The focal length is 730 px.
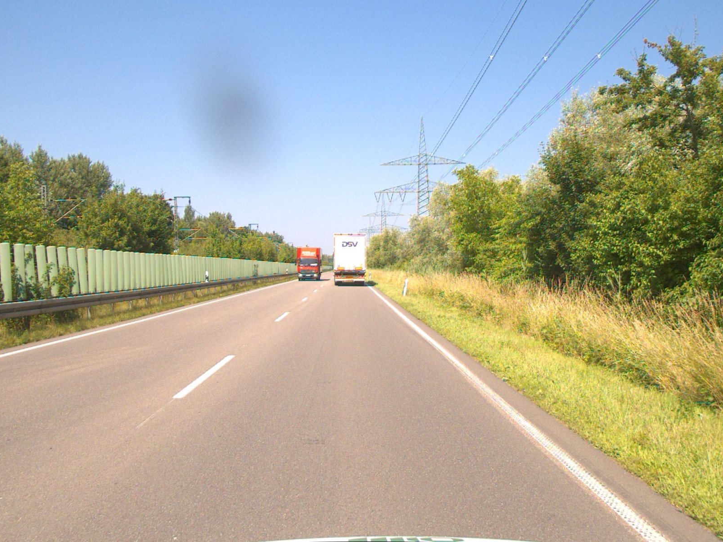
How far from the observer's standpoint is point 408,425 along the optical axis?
716 centimetres

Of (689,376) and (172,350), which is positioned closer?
(689,376)

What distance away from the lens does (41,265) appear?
696 inches

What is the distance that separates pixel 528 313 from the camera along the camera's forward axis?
17.1 m

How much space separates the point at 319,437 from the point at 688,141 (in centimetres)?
1857

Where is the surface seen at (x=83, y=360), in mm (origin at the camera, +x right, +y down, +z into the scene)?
(-4581, 1403, 12073)

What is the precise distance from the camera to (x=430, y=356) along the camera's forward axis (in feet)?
42.1

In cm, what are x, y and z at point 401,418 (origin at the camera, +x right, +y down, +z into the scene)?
(41, 144, 747)

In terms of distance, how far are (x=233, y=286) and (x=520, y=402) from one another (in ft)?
129

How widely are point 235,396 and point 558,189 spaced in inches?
764

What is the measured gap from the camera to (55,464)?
18.8 ft

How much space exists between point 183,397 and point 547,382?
448 cm

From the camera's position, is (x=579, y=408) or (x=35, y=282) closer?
(x=579, y=408)

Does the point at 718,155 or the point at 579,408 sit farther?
the point at 718,155

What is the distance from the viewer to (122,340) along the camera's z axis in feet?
50.6

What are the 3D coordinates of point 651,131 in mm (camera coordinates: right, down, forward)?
(8289, -3790, 20736)

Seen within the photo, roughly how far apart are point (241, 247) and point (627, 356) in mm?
60690

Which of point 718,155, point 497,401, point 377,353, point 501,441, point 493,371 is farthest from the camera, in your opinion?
point 718,155

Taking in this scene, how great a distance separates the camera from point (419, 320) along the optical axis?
69.8ft

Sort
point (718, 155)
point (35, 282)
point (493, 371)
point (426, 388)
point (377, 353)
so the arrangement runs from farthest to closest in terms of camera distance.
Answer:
point (35, 282) → point (718, 155) → point (377, 353) → point (493, 371) → point (426, 388)

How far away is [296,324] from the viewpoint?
64.7 feet

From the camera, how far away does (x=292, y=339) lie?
15.7m

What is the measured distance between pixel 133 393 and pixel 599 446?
18.0ft
